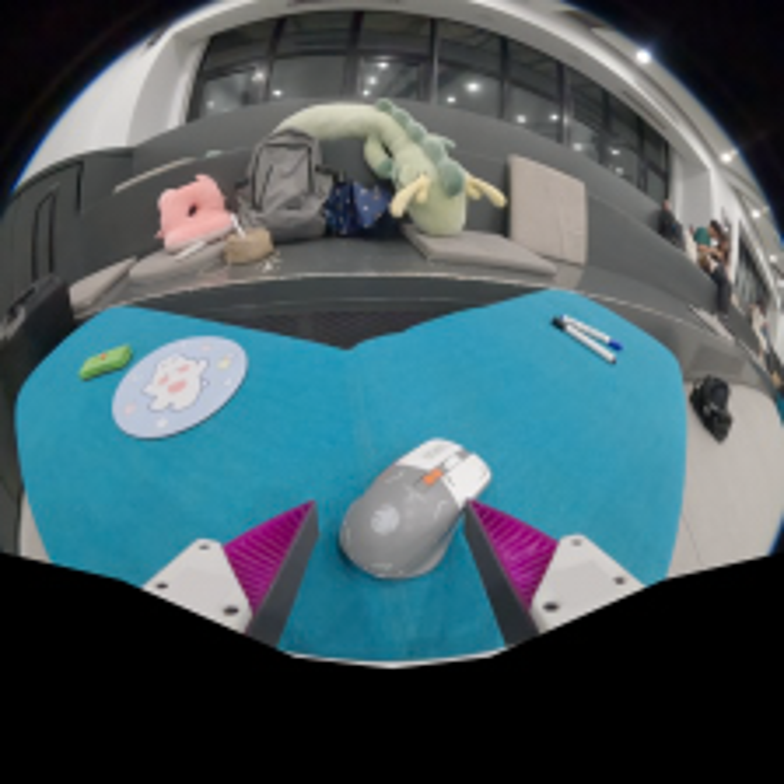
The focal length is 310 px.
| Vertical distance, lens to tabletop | 0.202 m. |
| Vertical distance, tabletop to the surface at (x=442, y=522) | 0.051 m. |
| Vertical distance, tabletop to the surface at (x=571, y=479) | 0.000 m. |
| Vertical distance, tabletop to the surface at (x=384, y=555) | 0.042 m. |
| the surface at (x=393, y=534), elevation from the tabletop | 0.052 m. |
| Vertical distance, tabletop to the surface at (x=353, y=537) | 0.041 m. |
